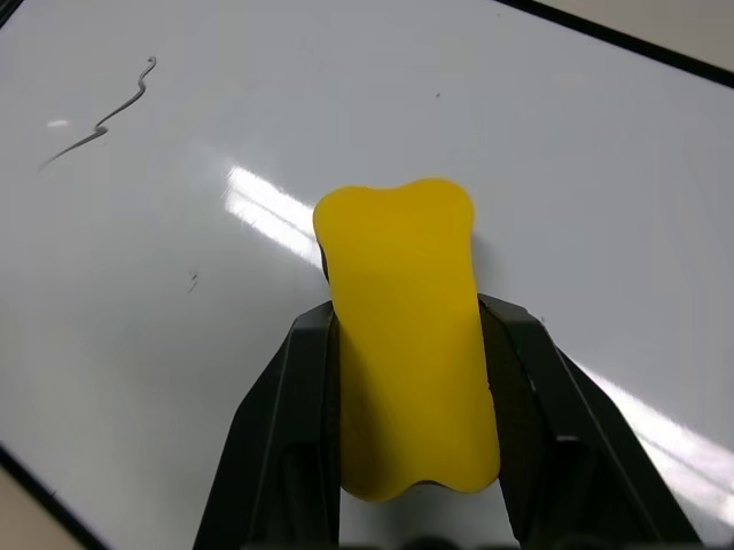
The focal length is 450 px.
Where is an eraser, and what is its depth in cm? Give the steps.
Location: (407, 334)
Edge pixels: (391, 189), (421, 481)
Span in the image = √((421 - 391)² + (481 - 189)²) = 294 px
True span ≈ 5.9 cm
Distance from the camera = focal length × true span / span in the image = 450 × 5.9 / 294 = 9.0 cm
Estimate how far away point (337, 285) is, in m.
0.09
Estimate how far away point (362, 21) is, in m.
0.15
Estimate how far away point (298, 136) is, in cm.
14.5
